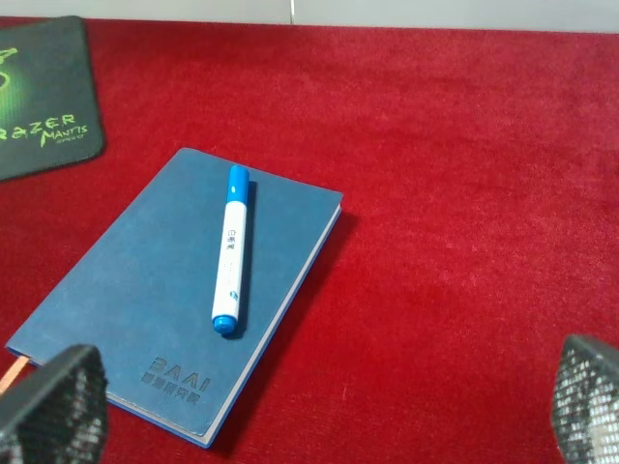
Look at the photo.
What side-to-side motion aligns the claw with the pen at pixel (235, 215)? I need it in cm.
That's 5.7 centimeters left.

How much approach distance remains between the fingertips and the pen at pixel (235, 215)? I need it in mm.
304 millimeters or so.

